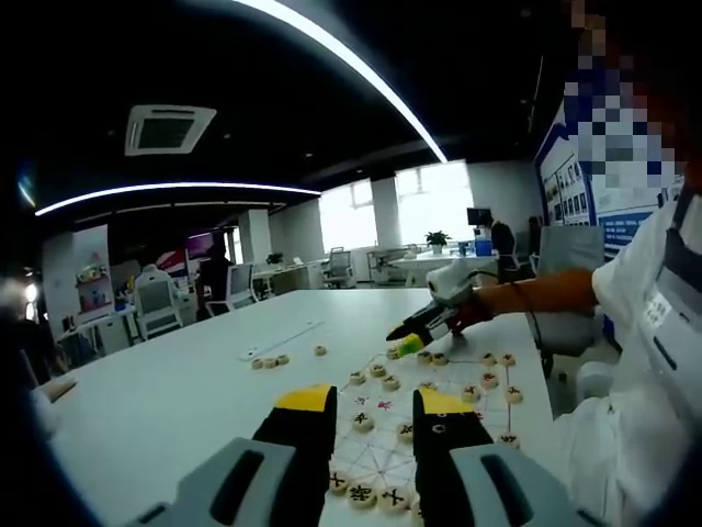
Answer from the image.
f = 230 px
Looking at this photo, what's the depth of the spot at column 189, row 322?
85.4 in

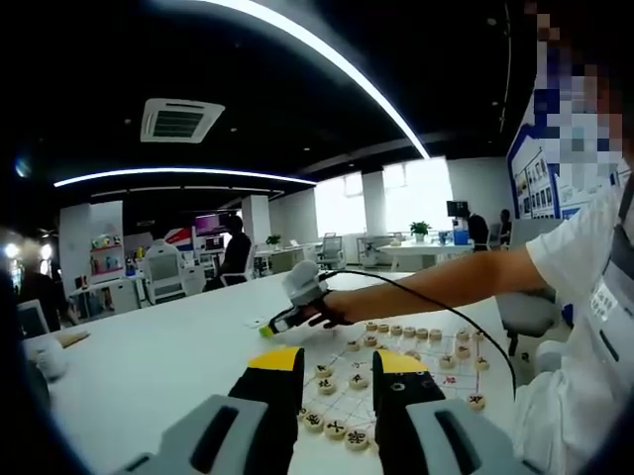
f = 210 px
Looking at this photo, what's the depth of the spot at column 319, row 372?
11.6 in

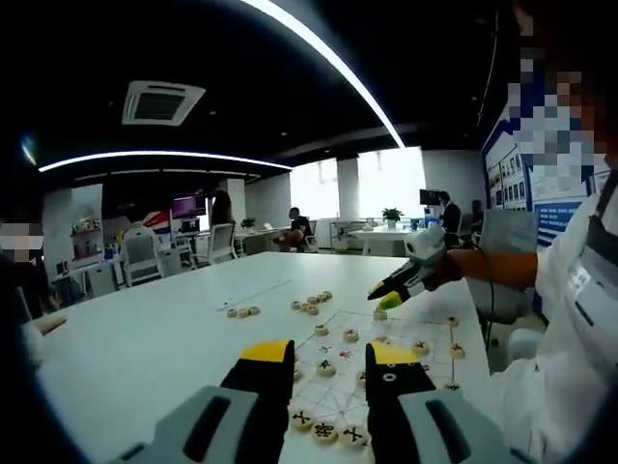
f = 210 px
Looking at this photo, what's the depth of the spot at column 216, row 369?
9.5 in

